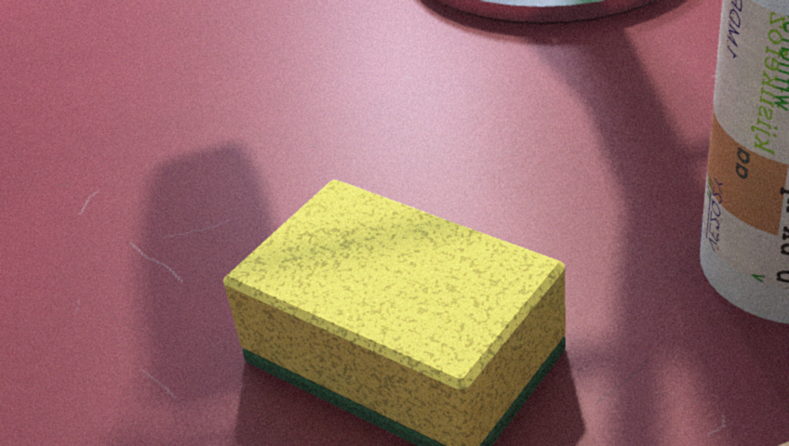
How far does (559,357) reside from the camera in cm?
36.0

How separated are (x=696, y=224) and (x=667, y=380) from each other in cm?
7.5

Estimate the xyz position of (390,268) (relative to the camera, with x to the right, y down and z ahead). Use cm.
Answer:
(-0.1, 1.4, 34.5)

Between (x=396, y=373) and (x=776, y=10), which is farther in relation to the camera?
(x=396, y=373)

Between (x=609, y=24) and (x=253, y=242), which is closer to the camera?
(x=253, y=242)

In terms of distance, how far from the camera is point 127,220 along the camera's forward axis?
437 mm

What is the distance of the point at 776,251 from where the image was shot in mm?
346

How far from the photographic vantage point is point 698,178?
421mm

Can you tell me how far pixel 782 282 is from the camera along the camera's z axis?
13.86 inches

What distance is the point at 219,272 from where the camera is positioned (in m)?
0.41

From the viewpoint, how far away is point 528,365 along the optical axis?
1.116 ft

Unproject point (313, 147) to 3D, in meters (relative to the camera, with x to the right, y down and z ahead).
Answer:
(-0.033, -0.031, 0.461)

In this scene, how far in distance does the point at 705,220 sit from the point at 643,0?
0.560 feet

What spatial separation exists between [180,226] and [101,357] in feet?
0.22

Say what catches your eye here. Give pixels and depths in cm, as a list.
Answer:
- sponge (400, 316): 32.9 cm

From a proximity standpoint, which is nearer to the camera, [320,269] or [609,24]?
[320,269]

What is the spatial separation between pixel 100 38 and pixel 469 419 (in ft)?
1.03

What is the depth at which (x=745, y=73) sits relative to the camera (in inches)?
12.57
